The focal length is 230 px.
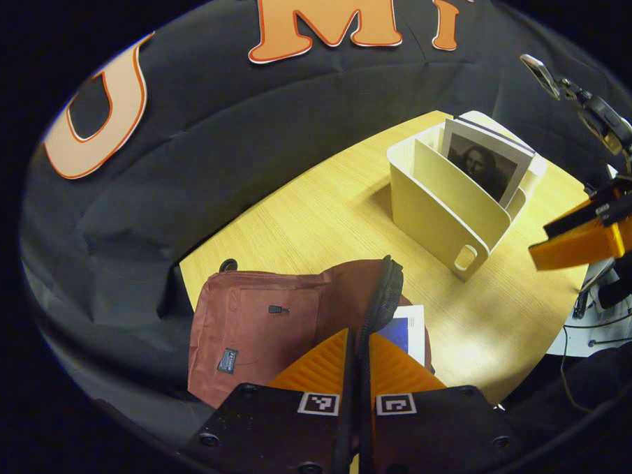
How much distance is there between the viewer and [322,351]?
109 millimetres

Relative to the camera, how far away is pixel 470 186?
0.298 metres

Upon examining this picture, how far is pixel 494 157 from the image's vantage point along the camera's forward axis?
0.249 meters

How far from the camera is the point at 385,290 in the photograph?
0.156 metres

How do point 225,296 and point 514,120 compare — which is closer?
point 225,296

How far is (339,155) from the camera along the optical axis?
25.34 inches

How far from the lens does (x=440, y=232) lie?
0.322m

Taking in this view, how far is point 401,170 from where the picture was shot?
0.307 metres

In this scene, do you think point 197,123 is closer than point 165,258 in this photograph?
Yes

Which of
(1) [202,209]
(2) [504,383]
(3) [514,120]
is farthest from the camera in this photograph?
(3) [514,120]

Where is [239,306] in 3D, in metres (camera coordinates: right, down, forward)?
(-0.141, 0.136, 0.364)

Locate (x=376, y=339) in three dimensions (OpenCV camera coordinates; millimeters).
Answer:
(35, 72, 120)

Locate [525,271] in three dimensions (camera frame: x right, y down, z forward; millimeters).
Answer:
(429, 78, 305)

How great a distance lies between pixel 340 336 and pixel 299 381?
5.2 cm

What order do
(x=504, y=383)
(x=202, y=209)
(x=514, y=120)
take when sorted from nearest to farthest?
1. (x=504, y=383)
2. (x=202, y=209)
3. (x=514, y=120)

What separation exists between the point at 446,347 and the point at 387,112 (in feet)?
2.335

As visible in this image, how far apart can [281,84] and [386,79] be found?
0.973 feet

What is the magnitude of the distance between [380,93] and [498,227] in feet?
1.628

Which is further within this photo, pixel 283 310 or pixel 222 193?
pixel 222 193

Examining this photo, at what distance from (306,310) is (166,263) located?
46.6cm

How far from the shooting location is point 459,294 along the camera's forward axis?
0.341m

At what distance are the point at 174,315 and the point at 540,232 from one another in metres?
0.959

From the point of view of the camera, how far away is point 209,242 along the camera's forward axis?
0.590 metres
